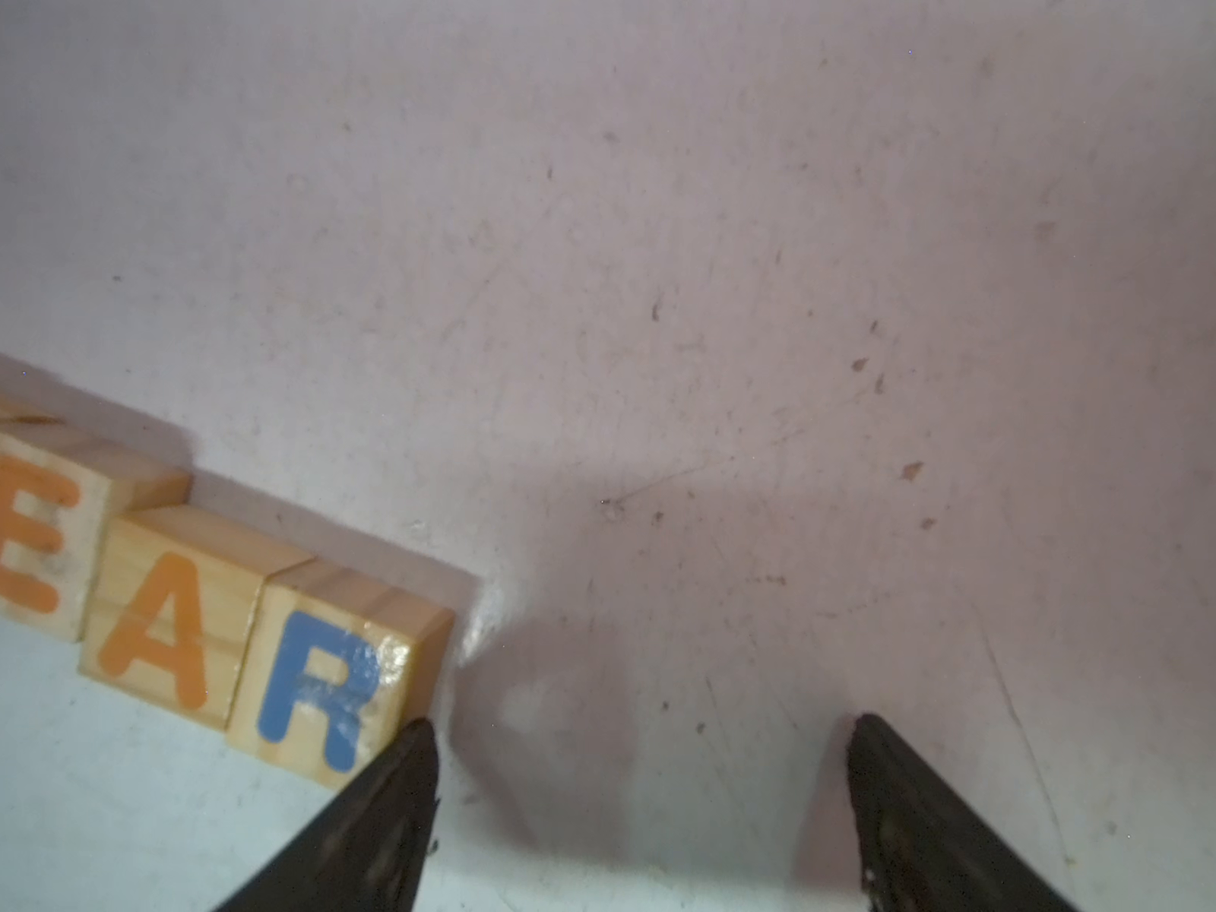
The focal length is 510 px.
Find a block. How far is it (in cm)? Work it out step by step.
Position in the image: (184, 571)
Edge pixels: (97, 572), (248, 635)
Size in pixels = sqrt((248 - 97)^2 + (635 - 572)^2) = 164 px
Physical size: about 3.0 cm
Depth = focal length * physical size / size in pixels = 510 * 3.0 / 164 = 9.3 cm
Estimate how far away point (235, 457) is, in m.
0.103
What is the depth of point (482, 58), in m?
0.094
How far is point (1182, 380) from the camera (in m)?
0.092
